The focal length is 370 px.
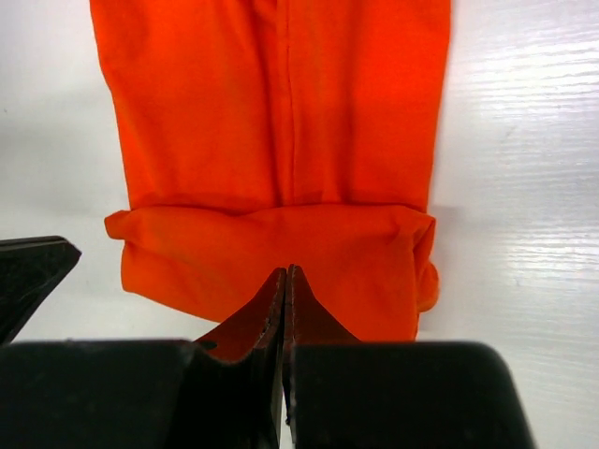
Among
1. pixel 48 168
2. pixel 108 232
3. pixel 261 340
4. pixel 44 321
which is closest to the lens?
pixel 261 340

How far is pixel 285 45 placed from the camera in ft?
0.63

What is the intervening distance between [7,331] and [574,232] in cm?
27.1

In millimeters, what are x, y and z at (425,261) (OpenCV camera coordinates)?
(65, 18, 193)

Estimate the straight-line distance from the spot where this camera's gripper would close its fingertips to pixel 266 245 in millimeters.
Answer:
65

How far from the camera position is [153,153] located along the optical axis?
9.72 inches

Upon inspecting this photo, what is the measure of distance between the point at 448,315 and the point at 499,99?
117mm

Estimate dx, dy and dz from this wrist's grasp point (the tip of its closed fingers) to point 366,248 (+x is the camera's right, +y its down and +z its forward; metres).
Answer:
(0.039, -0.008, 0.044)

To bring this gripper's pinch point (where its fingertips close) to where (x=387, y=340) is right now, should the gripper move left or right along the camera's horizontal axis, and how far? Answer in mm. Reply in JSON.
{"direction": "right", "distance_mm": 51}

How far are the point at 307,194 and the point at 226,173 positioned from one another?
5.5 cm

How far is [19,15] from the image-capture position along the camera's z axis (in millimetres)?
260

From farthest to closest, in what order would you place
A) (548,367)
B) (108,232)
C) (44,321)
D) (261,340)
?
(44,321) → (108,232) → (548,367) → (261,340)

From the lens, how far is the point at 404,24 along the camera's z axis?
0.17 metres

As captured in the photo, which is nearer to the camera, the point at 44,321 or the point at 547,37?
the point at 547,37

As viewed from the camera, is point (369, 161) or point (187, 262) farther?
point (187, 262)

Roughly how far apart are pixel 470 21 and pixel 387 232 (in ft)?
0.34

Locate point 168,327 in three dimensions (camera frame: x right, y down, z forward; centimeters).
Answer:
(-10.6, 8.0, 29.2)

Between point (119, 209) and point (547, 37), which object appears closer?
point (547, 37)

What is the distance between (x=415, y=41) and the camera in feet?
0.57

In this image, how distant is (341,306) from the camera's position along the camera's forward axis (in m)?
0.20

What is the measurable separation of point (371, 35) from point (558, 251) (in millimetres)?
141

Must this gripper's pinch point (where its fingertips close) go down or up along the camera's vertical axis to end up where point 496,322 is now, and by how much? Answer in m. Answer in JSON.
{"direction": "down", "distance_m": 0.033}

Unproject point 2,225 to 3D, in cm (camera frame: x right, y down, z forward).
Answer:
(-27.1, -0.1, 33.2)

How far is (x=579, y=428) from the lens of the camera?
20.0cm

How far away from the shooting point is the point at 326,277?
20.2 cm

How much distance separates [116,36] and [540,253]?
0.28 metres

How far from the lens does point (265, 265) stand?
213 millimetres
